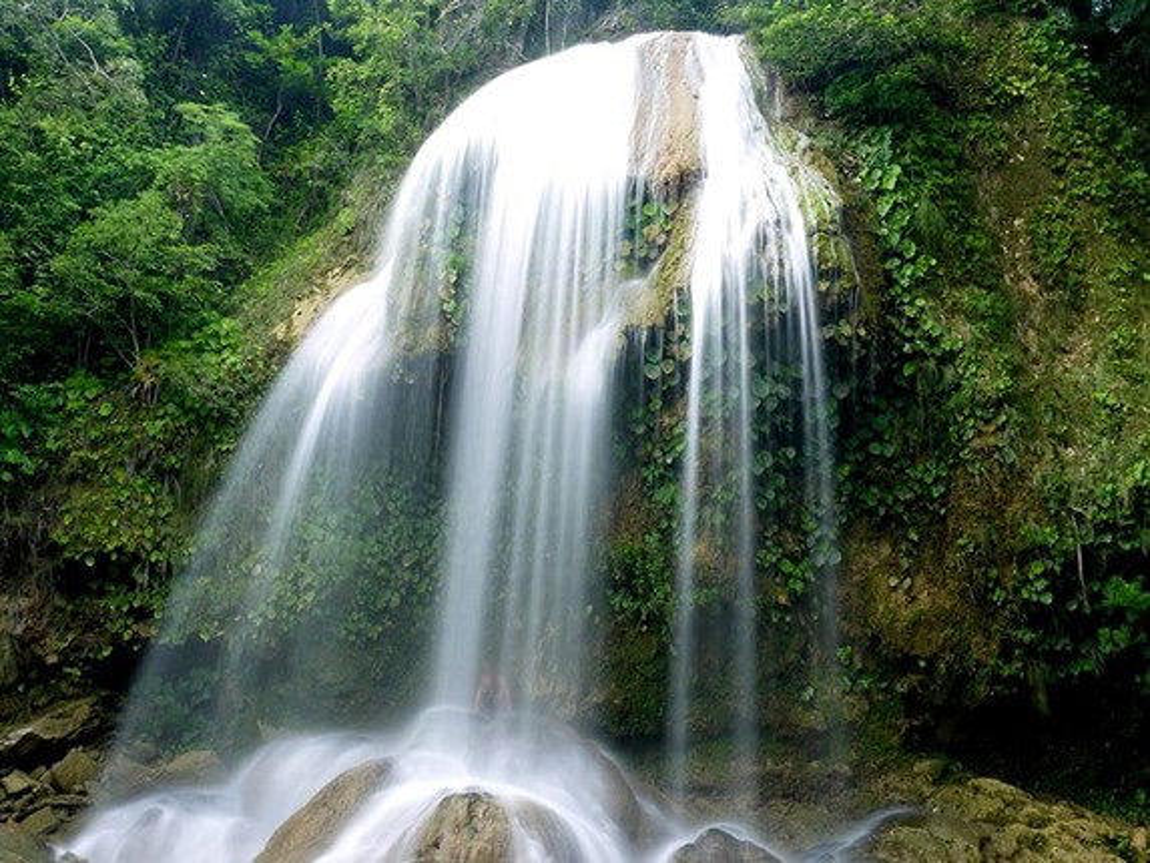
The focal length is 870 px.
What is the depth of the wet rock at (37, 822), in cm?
646.5
